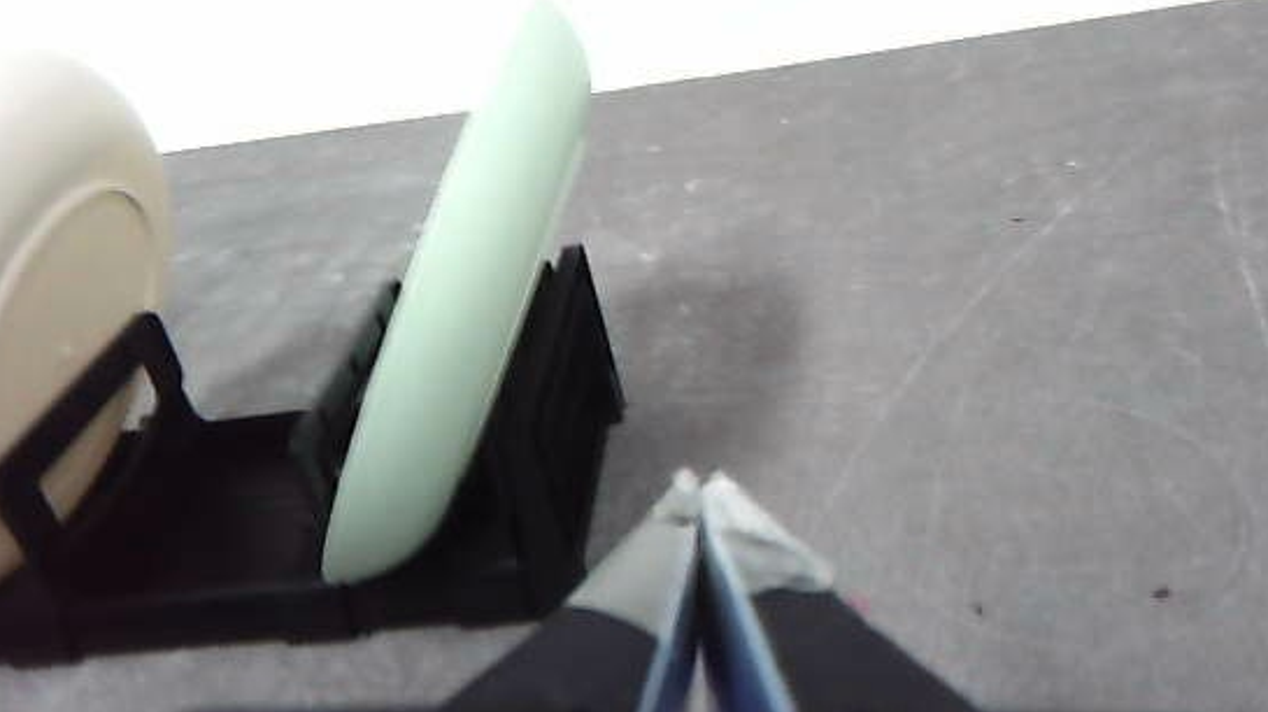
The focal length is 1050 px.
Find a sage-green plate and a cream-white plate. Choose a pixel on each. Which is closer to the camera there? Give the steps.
Sage-green plate: pixel (466, 301), depth: about 25.7 cm
Cream-white plate: pixel (33, 287), depth: about 32.8 cm
Compare the depths: 25.7 < 32.8
Answer: sage-green plate
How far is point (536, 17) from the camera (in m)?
0.289
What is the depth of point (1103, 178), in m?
0.534
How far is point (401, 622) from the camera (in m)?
0.349
